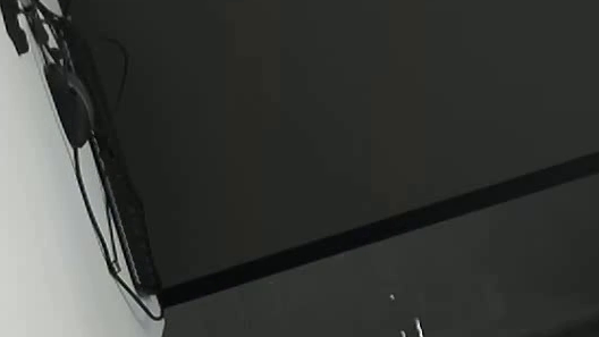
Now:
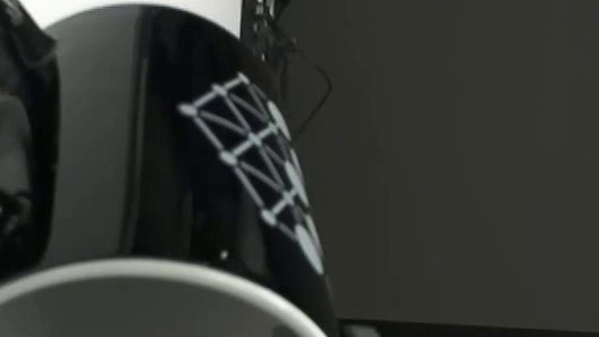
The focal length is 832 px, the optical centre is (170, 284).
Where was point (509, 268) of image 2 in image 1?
[361, 164]
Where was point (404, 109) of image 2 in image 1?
[209, 51]
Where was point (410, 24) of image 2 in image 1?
out of view
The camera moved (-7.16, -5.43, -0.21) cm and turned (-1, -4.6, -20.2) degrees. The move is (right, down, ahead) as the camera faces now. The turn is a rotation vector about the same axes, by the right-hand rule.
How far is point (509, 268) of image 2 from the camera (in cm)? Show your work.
In image 1: (361, 164)
Lens distortion: small
Without the rotation = (361, 164) rotated by (1, 4.6, 20.2) degrees = (465, 234)
Shift in x = 465 - 509 = -44 px
Pixels from centre = 465 - 170 = 295 px
Depth = (focal length × move right - pixels from centre × move ahead) / shift = (832 × (-7.16) - 295 × (-0.21)) / (-44) = (-5957.12 - (-61.95)) / (-44) = -5895.17 / (-44) = 134.0 cm
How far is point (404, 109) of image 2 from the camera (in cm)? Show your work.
In image 1: (209, 51)
Lens distortion: small
Without the rotation = (209, 51) rotated by (1, 4.6, 20.2) degrees = (357, 73)
Shift in x = 357 - 404 = -47 px
Pixels from centre = 357 - 170 = 187 px
Depth = (focal length × move right - pixels from centre × move ahead) / shift = (832 × (-7.16) - 187 × (-0.21)) / (-47) = (-5957.12 - (-39.27)) / (-47) = -5917.85 / (-47) = 125.9 cm
